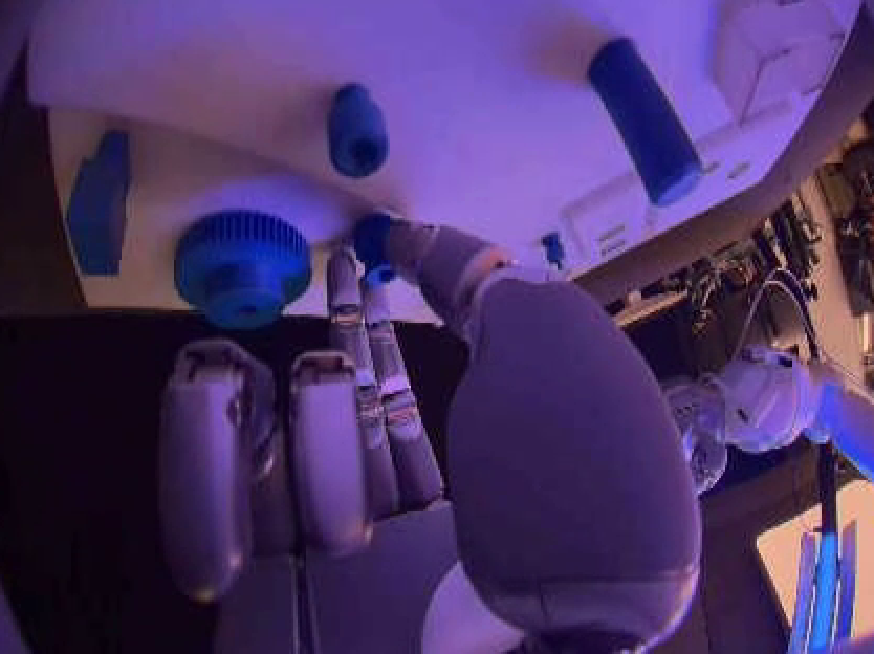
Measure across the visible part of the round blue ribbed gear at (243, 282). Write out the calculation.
Real size ~ 4.0 cm
Opposite edges: (243, 210), (243, 328)
Size in the image = 328 - 210 = 118 px
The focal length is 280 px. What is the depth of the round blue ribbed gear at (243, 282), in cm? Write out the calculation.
Distance = focal length * real size / size in the image = 280 * 4.0 / 118 = 9.5 cm
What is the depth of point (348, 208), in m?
0.106
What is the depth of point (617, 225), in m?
0.187
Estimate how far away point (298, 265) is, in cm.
10.9
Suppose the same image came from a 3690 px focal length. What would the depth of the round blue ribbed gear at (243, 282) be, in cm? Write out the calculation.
Distance = focal length * real size / size in the image = 3690 * 4.0 / 118 = 125.1 cm
